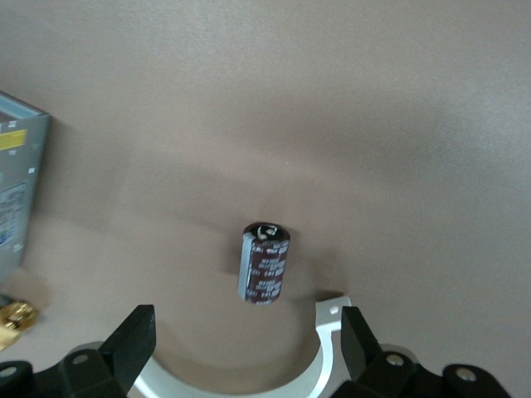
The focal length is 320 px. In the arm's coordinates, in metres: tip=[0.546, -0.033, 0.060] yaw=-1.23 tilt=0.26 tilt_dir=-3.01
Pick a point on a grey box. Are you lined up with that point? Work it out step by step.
Grey box: at (25, 123)
Going straight down, the gripper lands at: (255, 278)
Gap right in the image ≈ -0.131 m
Gap up in the image ≈ 0.096 m
Image right, in the arm's axes = (cos(yaw), sin(yaw)) = (cos(-1.23), sin(-1.23)) = (0.334, -0.942)
Image up, in the arm's axes = (-sin(yaw), cos(yaw)) = (0.942, 0.334)
Move = gap right × image right + gap up × image up = -0.131 × (0.334, -0.942) + 0.096 × (0.942, 0.334) = (0.047, 0.155) m
New position = tip + move = (0.546, -0.033) + (0.047, 0.155) = (0.593, 0.122) m
Length of the move = √(0.047² + 0.155²) = 0.162 m
Lined up (within 0.02 m)? 0.162 ≥ 0.02, so no
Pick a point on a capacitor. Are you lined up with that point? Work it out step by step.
Capacitor: at (266, 240)
Going straight down, the gripper lands at: (255, 278)
Gap right in the image ≈ 0.007 m
Gap up in the image ≈ 0.025 m
Image right, in the arm's axes = (cos(yaw), sin(yaw)) = (cos(-1.23), sin(-1.23)) = (0.334, -0.942)
Image up, in the arm's axes = (-sin(yaw), cos(yaw)) = (0.942, 0.334)
Move = gap right × image right + gap up × image up = 0.007 × (0.334, -0.942) + 0.025 × (0.942, 0.334) = (0.026, 0.002) m
New position = tip + move = (0.546, -0.033) + (0.026, 0.002) = (0.572, -0.031) m
Length of the move = √(0.026² + 0.002²) = 0.026 m
Lined up (within 0.02 m)? 0.026 ≥ 0.02, so no
